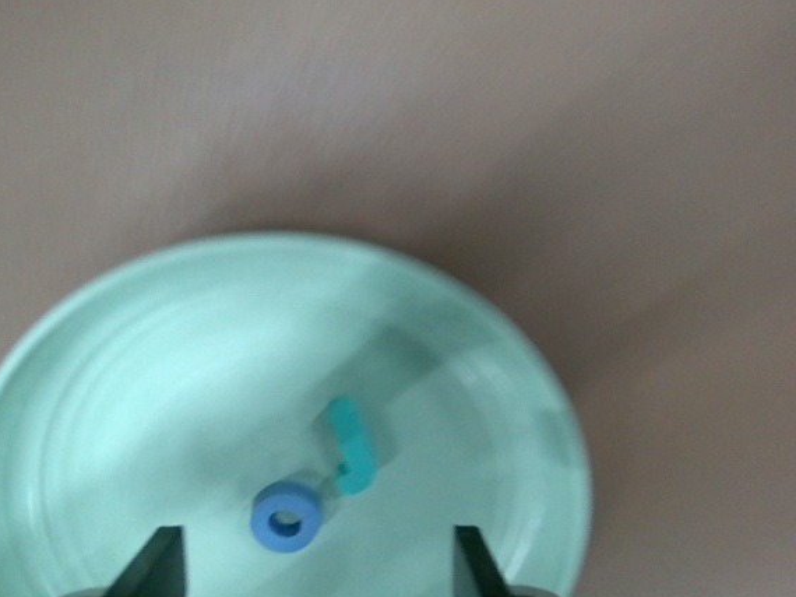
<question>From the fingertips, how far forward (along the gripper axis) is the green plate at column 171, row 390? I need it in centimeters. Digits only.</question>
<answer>1.7</answer>
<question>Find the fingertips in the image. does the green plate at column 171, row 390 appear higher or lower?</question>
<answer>higher</answer>
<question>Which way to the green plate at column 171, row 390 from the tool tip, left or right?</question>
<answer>left</answer>
